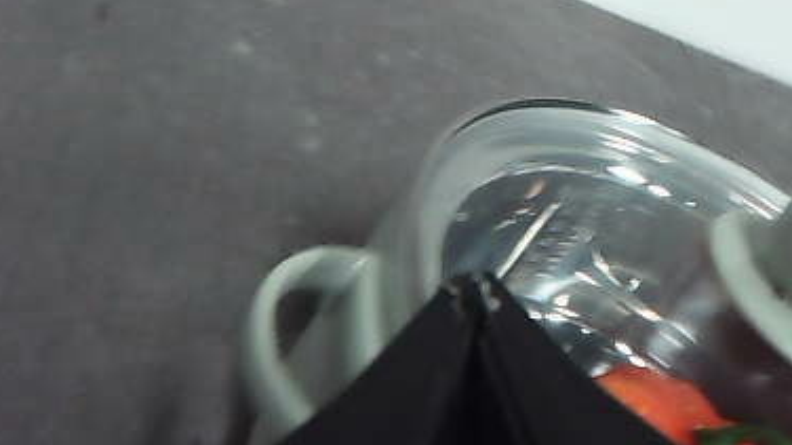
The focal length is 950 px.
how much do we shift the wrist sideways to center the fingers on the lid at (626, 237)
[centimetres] Probably 6.1 centimetres right.
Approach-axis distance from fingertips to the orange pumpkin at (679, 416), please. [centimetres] 16.9 centimetres more.
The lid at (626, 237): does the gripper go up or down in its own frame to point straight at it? Shift down.
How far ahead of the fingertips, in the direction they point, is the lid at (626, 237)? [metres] 0.221 metres in the pointing direction.
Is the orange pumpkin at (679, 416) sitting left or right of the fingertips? Right for the orange pumpkin at (679, 416).
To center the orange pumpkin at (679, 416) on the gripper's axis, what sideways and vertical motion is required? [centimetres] Shift 7.4 centimetres right and 15.1 centimetres down.
